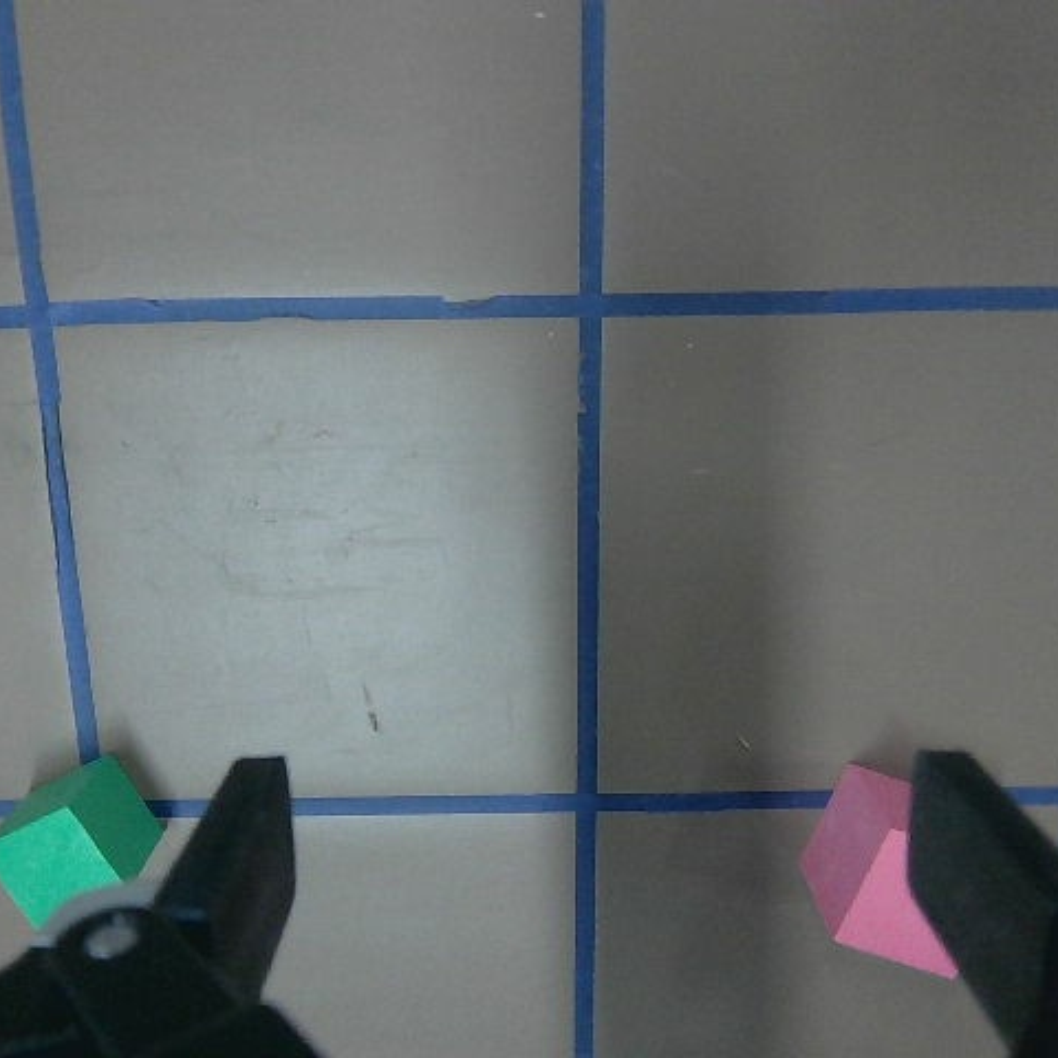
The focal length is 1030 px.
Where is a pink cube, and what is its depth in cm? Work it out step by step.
Position in the image: (856, 854)
Edges: (842, 771), (888, 957)
Size in pixels = sqrt((888 - 842)**2 + (957 - 771)**2) = 192 px
Actual size ~ 8.3 cm
Depth = focal length * actual size / size in pixels = 1030 * 8.3 / 192 = 44.5 cm
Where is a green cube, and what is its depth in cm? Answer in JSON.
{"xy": [82, 832], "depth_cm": 45.2}
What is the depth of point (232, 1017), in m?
0.081
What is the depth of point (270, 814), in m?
0.133
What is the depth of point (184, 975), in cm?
9.4
